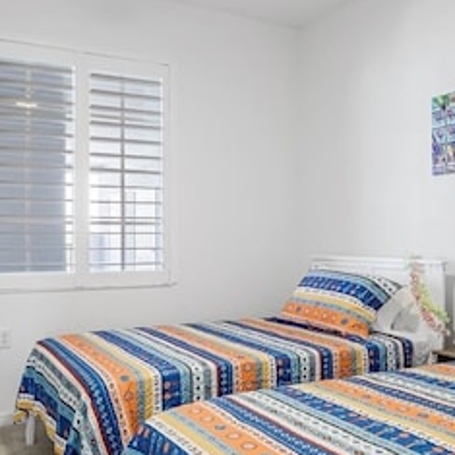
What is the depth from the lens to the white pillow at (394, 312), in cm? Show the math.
Opposite edges: (403, 287), (402, 331)
Physical size parallel to the image plane ≈ 25.8 cm
Size in pixels = √((403 - 402)² + (331 - 287)²) = 44 px
Focal length ≈ 570 px
Distance from the camera = focal length · physical size / size in pixels = 570 · 25.8 / 44 = 334.2 cm
